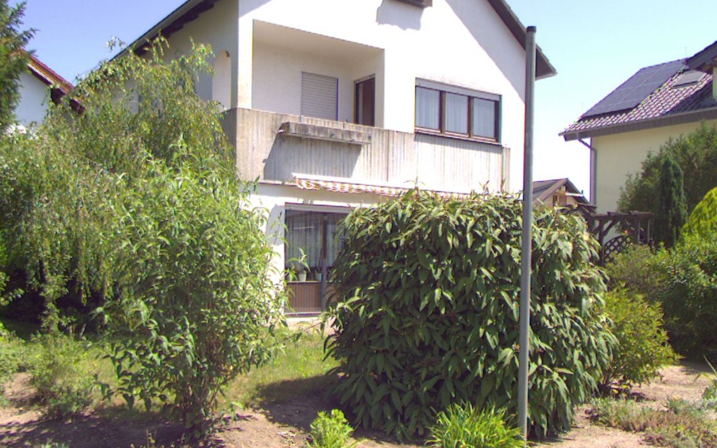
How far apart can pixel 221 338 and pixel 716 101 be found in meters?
24.3

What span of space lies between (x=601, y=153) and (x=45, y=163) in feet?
79.8

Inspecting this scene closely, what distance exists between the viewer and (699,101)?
82.7 feet

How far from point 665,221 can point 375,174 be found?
5.45 m

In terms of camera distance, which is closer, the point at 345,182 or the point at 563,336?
the point at 563,336

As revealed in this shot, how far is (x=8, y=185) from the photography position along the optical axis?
376 inches

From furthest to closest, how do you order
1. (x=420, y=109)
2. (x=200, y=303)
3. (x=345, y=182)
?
(x=420, y=109) > (x=345, y=182) > (x=200, y=303)

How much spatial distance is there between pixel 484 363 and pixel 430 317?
0.53 m

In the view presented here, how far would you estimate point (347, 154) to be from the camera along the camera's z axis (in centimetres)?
1310

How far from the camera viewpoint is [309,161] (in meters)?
12.5

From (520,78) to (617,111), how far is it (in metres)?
24.9

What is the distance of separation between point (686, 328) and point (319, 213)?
20.7 feet

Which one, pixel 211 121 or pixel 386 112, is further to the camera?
pixel 386 112

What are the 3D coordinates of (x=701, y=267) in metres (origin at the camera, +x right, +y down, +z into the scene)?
(4.61, 0.59, 9.73)

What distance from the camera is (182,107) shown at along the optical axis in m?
10.1

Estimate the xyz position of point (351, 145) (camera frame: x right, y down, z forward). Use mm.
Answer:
(-165, -1463, 13174)

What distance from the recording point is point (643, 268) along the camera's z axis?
12.0 meters

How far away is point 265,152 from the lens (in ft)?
39.1

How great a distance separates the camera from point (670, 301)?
32.5 feet

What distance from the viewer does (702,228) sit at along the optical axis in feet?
34.0

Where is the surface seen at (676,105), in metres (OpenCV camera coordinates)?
(11.20, -4.03, 25.67)

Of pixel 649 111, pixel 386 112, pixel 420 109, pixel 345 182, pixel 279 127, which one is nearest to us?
pixel 279 127

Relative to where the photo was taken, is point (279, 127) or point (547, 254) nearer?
point (547, 254)
